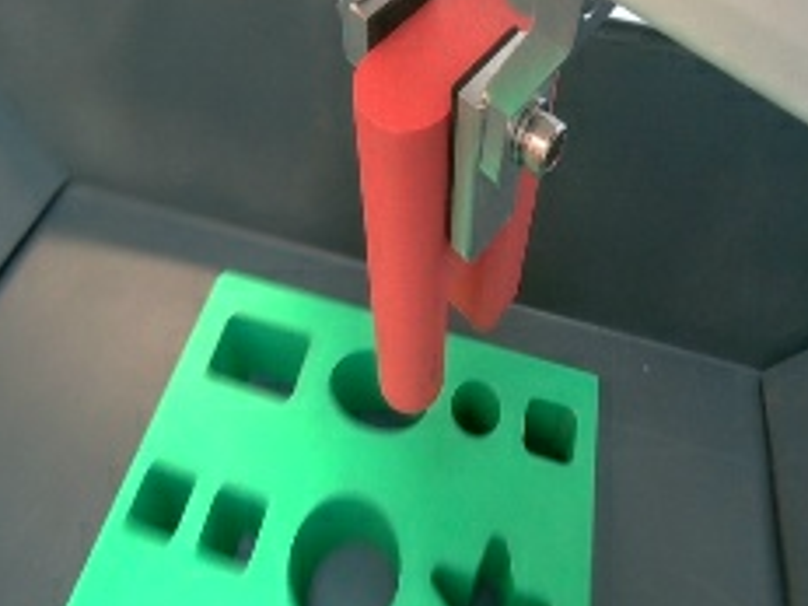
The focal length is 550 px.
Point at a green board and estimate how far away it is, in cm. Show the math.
Position in the image: (285, 555)
Edge pixels: (115, 509), (590, 527)
Size in pixels = sqrt((590 - 115)^2 + (527 - 509)^2) = 475 px
Real size ≈ 23.1 cm
Depth = focal length * real size / size in pixels = 550 * 23.1 / 475 = 26.7 cm
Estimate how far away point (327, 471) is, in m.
0.28
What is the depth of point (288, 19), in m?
0.33
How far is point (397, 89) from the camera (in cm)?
12.0
